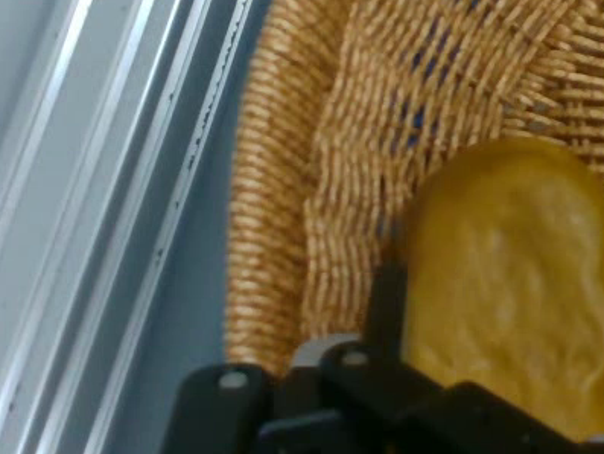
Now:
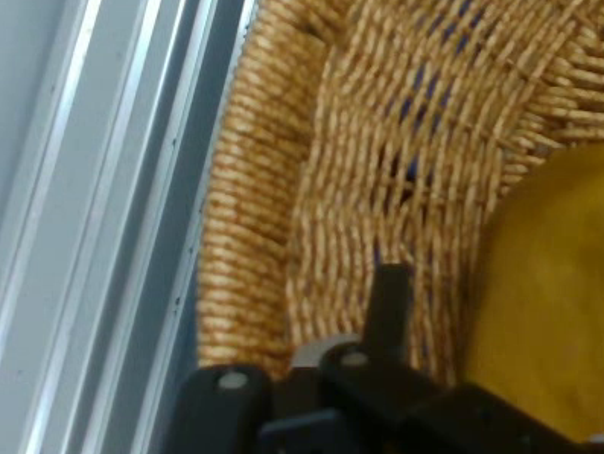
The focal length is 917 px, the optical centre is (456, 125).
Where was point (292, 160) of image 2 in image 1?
[319, 88]
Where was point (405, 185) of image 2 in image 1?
[412, 129]
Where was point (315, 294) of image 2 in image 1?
[329, 215]
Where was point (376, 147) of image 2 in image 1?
[389, 90]
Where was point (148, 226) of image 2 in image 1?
[140, 175]
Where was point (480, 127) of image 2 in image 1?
[484, 82]
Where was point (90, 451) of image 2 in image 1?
[67, 389]
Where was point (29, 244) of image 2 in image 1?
[21, 184]
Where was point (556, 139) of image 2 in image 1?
[553, 98]
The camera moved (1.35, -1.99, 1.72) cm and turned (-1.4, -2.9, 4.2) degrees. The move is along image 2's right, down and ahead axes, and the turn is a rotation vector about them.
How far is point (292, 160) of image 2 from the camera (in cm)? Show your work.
In image 1: (319, 88)
Lens distortion: small
With the camera's turn undone = (319, 88) rotated by (1.4, 2.9, -4.2) degrees = (363, 74)
Disparity in y = 74 − 160 = -86 px
Pixels from centre = 74 − 125 = -51 px
Depth = (focal length × move down − pixels from centre × move ahead) ÷ disparity = (917 × (-1.99) − (-51) × 1.72) ÷ (-86) = (-1824.83 − (-87.72)) ÷ (-86) = -1737.11 ÷ (-86) = 20.2 cm
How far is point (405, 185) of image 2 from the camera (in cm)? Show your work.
In image 1: (412, 129)
Lens distortion: small
With the camera's turn undone = (412, 129) rotated by (1.4, 2.9, -4.2) degrees = (458, 108)
Disparity in y = 108 − 185 = -77 px
Pixels from centre = 108 − 125 = -17 px
Depth = (focal length × move down − pixels from centre × move ahead) ÷ disparity = (917 × (-1.99) − (-17) × 1.72) ÷ (-77) = (-1824.83 − (-29.24)) ÷ (-77) = -1795.59 ÷ (-77) = 23.3 cm
